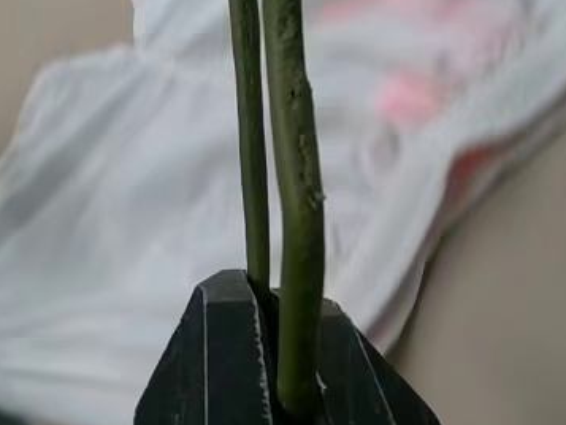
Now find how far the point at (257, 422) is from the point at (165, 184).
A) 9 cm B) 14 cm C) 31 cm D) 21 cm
C) 31 cm

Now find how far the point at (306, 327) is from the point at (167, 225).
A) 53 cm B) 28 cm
B) 28 cm

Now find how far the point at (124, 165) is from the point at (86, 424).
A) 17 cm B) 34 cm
A) 17 cm

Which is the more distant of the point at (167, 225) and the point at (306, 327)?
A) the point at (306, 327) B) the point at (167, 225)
B) the point at (167, 225)

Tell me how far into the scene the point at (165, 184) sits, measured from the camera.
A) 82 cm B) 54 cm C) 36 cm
C) 36 cm

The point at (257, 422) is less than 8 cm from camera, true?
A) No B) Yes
B) Yes

